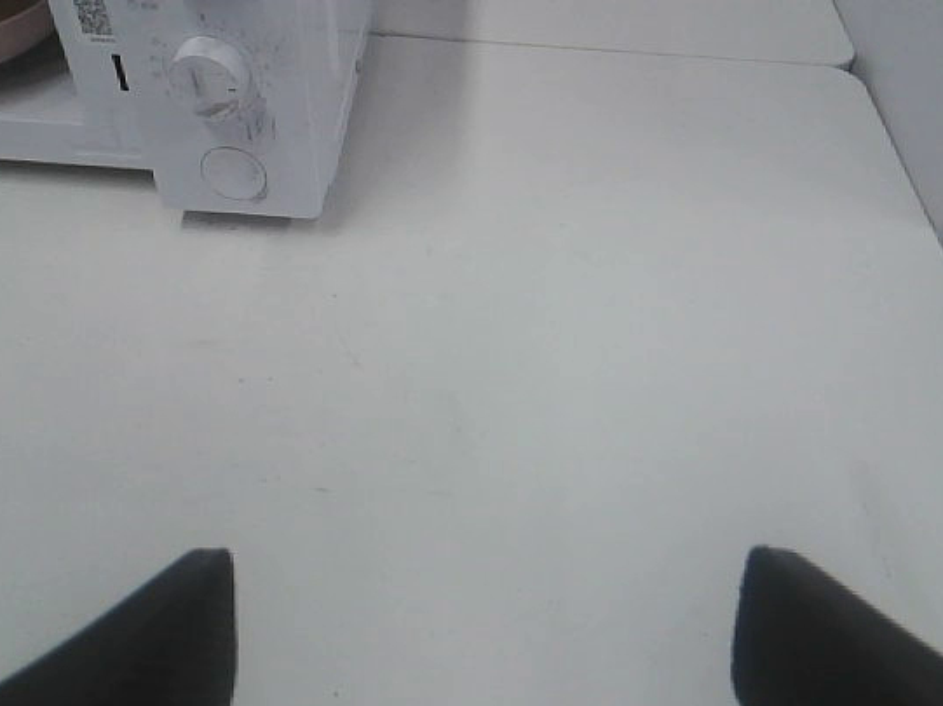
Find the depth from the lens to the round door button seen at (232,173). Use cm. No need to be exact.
It's 49cm away.
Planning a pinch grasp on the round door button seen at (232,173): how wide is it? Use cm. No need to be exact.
Just about 4cm.
